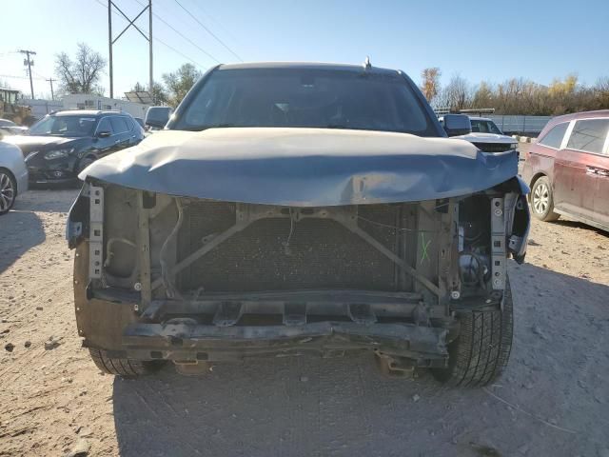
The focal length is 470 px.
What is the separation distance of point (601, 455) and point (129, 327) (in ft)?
8.10

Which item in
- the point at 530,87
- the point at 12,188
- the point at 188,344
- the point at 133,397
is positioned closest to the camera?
the point at 188,344

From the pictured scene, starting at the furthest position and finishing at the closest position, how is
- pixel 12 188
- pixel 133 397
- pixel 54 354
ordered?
pixel 12 188, pixel 54 354, pixel 133 397

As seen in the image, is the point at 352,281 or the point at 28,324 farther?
the point at 28,324

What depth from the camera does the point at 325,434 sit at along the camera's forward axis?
2.55 metres

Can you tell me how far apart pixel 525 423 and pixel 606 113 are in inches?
241

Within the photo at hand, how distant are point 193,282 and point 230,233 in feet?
1.22

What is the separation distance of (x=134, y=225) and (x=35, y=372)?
1.48 meters

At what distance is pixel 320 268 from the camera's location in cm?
253

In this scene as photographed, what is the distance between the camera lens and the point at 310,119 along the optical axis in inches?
138

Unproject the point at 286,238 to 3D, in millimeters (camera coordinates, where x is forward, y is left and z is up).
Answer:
(2484, 93, -53)

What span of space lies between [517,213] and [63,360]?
121 inches

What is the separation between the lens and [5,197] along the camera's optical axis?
26.1 feet

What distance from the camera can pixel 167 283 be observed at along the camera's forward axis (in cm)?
238

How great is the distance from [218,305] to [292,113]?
1.72m

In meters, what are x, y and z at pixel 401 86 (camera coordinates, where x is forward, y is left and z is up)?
(3.86, -0.79, 1.16)

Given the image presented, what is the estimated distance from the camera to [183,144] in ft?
7.82

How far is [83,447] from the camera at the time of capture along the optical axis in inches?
94.5

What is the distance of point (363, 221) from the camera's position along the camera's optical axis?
2.48 metres

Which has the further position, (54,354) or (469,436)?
(54,354)

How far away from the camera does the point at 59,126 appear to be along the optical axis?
1152 centimetres

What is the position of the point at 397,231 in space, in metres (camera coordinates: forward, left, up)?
(2.51, -0.49, -0.02)
